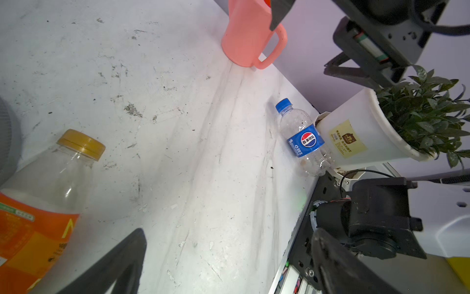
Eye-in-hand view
Seen in this image, does the gripper lie left or right of the orange-labelled bottle?
=> right
For the potted plant to end up at the orange-labelled bottle, does it shift right or left?
=> left
Along the gripper's pointing axis, does a displacement of 0.3 metres bring the fingertips beyond the plane level with the potted plant? Yes or no?
=> yes
Is the potted plant down or up from the orange-labelled bottle, going by the image?
=> up
From the camera's point of view, does the orange-labelled bottle need to move closer or farther to get to the potted plant?
=> farther
